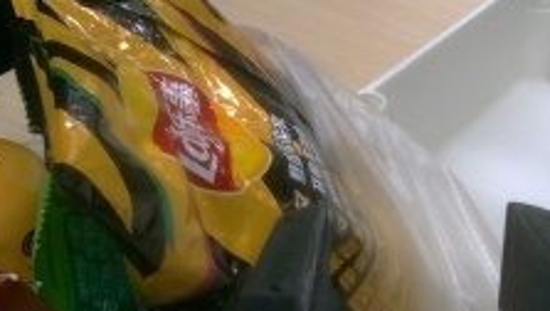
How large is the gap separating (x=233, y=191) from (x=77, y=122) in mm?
36

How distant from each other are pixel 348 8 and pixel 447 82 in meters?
0.210

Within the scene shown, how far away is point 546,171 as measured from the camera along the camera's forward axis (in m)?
0.312

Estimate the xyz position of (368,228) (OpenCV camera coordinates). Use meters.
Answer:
(0.030, 0.023, 0.168)

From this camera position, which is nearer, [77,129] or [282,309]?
[282,309]

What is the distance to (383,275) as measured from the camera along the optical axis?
171mm

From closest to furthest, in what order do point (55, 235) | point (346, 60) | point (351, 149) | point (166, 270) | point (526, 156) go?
point (166, 270) < point (55, 235) < point (351, 149) < point (526, 156) < point (346, 60)

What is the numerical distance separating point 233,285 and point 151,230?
0.074ft

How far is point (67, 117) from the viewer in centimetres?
12.7

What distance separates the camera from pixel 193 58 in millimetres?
150

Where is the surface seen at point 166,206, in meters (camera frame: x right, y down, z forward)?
(-0.024, 0.012, 0.125)

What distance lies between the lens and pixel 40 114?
0.131 meters

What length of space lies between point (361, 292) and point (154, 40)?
9.4 cm

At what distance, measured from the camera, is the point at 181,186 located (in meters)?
0.127

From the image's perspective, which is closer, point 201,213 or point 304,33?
point 201,213

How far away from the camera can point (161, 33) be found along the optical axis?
0.492 feet

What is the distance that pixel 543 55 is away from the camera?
360mm

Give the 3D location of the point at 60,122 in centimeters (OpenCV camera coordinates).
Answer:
(-4.5, -0.7, 12.7)

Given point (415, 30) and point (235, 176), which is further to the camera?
point (415, 30)

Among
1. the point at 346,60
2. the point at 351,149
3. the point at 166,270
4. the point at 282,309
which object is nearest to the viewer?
the point at 282,309

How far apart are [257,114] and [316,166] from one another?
0.075 ft

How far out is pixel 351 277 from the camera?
0.162m

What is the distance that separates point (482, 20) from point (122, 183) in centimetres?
25.9
